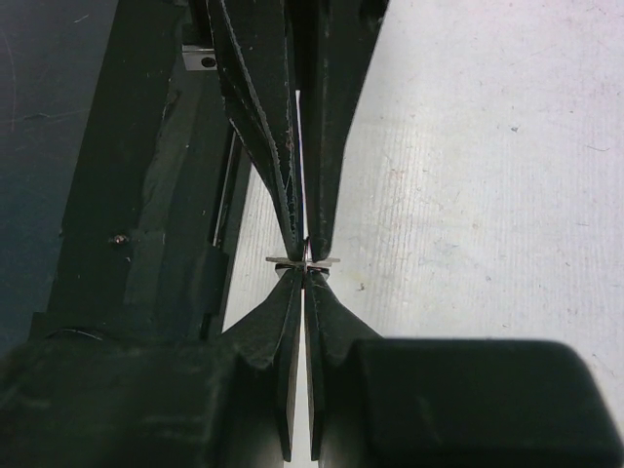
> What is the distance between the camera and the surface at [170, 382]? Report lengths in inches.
1.2 inches
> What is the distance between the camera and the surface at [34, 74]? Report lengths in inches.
14.3 inches
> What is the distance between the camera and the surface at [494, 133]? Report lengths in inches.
12.9 inches
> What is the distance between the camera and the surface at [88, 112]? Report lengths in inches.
13.9 inches
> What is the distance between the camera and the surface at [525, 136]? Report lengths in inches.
12.9 inches
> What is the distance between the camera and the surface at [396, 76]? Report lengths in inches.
13.5 inches
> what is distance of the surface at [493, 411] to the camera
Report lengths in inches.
1.2 inches
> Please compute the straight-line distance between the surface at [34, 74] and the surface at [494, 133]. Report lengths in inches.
16.9 inches
